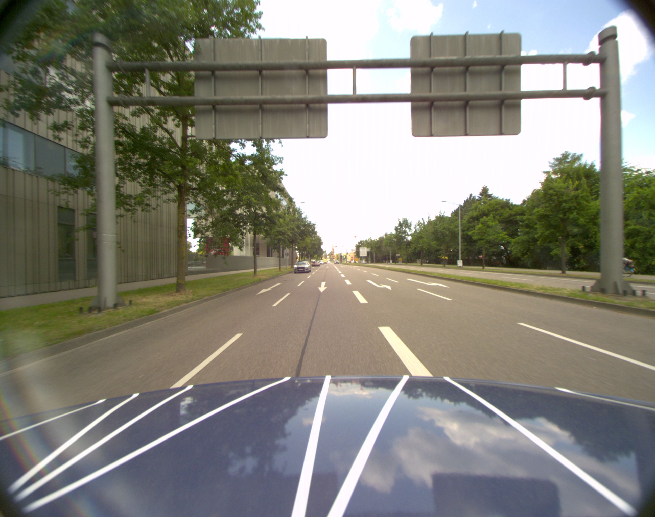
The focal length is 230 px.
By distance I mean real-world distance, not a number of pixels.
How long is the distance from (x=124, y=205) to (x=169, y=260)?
12074mm

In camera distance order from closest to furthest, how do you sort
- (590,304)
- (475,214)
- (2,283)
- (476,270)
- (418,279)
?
(590,304), (2,283), (418,279), (476,270), (475,214)

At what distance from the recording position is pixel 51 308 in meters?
7.77

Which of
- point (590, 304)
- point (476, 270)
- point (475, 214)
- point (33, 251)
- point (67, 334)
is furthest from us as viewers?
point (475, 214)

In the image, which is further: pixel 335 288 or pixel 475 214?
pixel 475 214

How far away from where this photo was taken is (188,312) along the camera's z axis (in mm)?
7863

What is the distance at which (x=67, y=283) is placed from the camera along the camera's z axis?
38.0ft

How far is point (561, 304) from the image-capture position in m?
7.05

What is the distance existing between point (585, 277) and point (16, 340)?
27.4m

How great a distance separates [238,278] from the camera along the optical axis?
19634 millimetres

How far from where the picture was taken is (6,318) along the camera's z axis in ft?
21.6

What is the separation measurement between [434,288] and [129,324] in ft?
38.7

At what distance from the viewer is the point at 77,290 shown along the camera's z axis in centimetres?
1204

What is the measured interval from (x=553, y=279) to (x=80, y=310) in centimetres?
2601

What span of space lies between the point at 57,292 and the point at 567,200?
109 ft

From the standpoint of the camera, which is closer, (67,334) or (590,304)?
(67,334)

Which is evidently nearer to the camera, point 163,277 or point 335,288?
point 335,288

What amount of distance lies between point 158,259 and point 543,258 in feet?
142

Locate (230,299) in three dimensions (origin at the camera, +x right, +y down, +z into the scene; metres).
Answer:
(-4.42, 1.72, 10.34)

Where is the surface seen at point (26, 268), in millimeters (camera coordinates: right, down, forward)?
(-13157, 323, 10016)

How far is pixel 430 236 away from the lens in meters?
40.6

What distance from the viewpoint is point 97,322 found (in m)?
6.02

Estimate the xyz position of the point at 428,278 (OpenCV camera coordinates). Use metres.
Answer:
(7.14, 1.23, 16.41)
